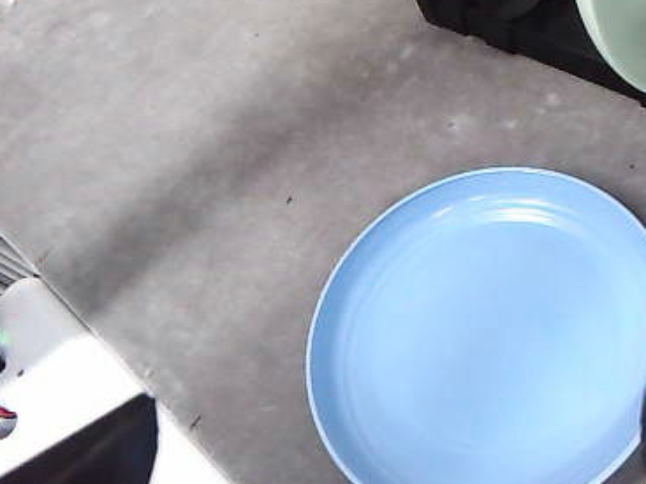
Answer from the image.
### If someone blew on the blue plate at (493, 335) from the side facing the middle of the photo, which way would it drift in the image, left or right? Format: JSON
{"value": "right"}

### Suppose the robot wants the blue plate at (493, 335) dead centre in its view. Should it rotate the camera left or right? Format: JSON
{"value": "right"}

